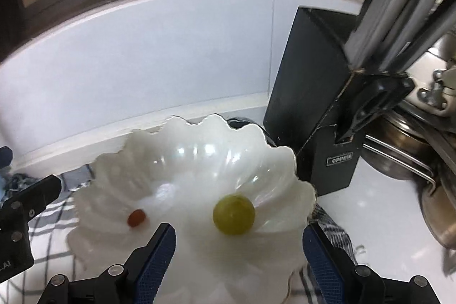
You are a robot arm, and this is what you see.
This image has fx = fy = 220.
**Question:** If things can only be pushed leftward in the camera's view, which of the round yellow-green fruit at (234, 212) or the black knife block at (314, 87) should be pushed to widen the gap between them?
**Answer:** the round yellow-green fruit

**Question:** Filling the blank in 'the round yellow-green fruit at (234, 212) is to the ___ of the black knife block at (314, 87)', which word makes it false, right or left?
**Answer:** right

